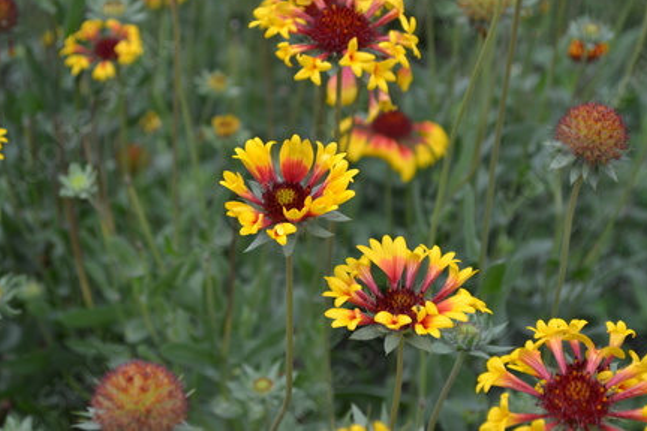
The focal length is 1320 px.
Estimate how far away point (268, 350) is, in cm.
60.3
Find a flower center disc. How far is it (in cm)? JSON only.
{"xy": [575, 398], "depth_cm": 41.9}
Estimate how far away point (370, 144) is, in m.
0.664
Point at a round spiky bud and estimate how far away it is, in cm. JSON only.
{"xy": [140, 398], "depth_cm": 48.2}
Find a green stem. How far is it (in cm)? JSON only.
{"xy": [565, 246], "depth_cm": 49.1}
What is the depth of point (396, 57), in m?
0.490
